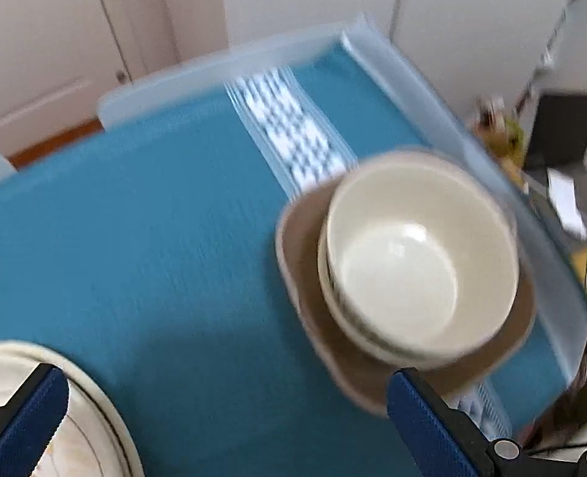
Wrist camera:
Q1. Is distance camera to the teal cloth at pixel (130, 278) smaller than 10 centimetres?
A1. No

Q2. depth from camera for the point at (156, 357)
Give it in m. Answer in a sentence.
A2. Looking through the camera, the point at (156, 357) is about 0.237 metres away.

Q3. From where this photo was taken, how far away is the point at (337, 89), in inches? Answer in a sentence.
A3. The point at (337, 89) has a depth from the camera of 14.5 inches.

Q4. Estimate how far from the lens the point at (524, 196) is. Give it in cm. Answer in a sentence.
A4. The estimated depth of the point at (524, 196) from the camera is 26.4 centimetres.

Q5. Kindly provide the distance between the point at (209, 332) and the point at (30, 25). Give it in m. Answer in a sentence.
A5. A straight line from the point at (209, 332) to the point at (30, 25) would be 1.237 metres long.

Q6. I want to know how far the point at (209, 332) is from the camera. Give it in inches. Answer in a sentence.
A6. The point at (209, 332) is at a depth of 9.8 inches.

